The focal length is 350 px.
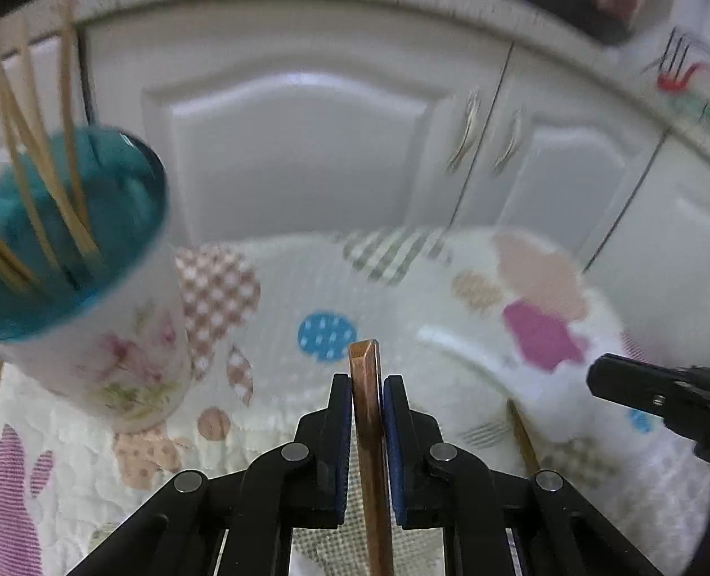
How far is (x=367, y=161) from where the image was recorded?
373 millimetres

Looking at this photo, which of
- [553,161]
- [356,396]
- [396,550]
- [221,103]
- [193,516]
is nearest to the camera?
[193,516]

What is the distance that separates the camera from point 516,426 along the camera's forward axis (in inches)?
7.96

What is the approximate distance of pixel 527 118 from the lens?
369 millimetres

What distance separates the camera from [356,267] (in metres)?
0.284

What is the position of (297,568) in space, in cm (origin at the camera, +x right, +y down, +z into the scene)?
(-3.0, 14.0, 13.0)

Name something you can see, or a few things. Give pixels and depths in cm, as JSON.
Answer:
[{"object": "quilted patterned cloth", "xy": [280, 297], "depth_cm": 25.2}, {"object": "brown-handled utensil", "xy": [370, 443], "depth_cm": 10.8}]

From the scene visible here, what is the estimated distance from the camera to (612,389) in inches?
4.75

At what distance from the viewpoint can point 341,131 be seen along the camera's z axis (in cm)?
33.7

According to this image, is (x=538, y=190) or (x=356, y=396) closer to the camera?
(x=356, y=396)

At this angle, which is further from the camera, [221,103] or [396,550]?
[221,103]

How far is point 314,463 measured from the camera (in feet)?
0.250

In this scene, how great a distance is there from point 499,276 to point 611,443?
0.607 ft

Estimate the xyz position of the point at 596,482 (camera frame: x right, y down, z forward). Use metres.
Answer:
(0.170, 0.136, 0.172)

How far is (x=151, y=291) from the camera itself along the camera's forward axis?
0.124 m

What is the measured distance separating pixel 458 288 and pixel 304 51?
10.13 inches

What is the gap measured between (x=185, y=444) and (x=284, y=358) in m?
0.085
